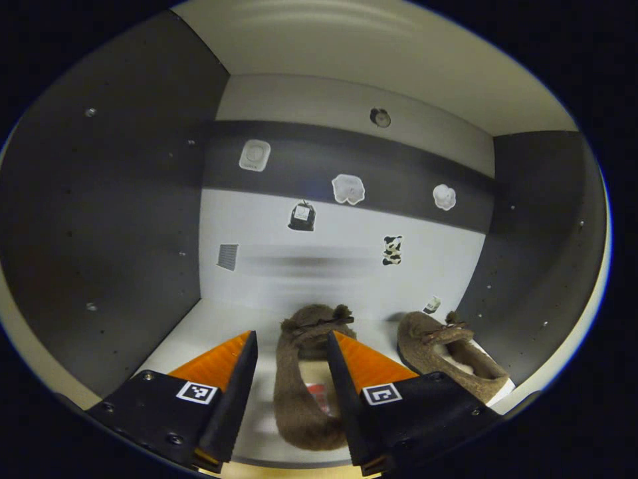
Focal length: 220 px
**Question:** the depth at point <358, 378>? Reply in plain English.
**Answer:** In camera coordinates, point <358, 378> has a depth of 7.9 cm.

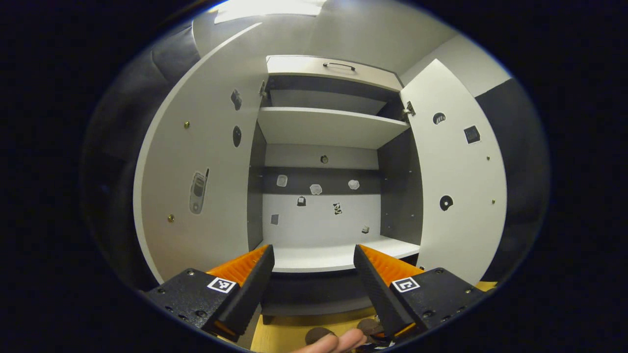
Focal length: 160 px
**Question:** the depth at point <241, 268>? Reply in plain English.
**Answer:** In camera coordinates, point <241, 268> has a depth of 9.3 cm.

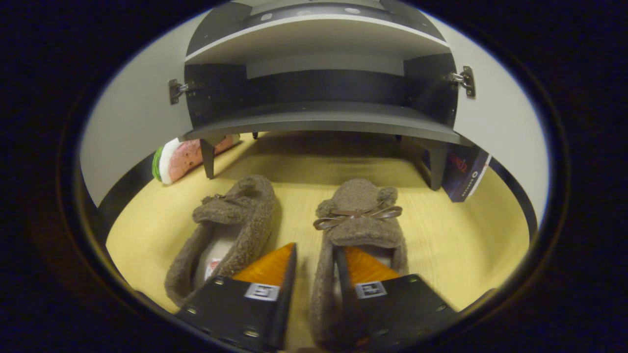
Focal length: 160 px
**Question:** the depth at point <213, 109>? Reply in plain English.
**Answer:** In camera coordinates, point <213, 109> has a depth of 26.9 cm.

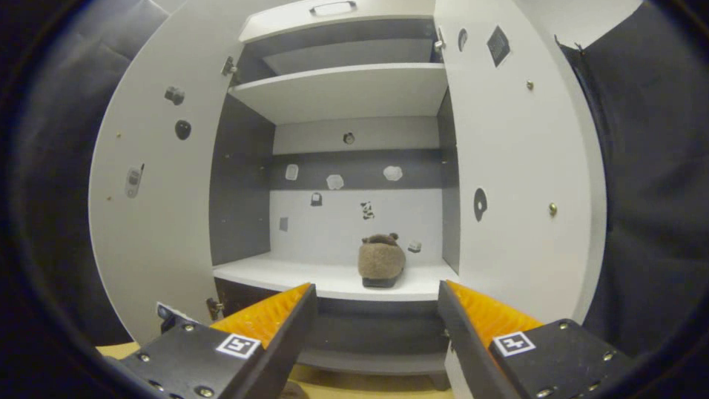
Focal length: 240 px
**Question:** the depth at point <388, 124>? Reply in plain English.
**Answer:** In camera coordinates, point <388, 124> has a depth of 61.9 cm.

